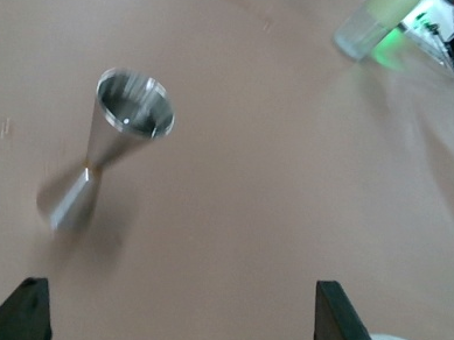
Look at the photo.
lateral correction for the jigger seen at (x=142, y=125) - left
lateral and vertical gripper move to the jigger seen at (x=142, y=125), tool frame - left: 1.3 inches and up: 1.9 inches
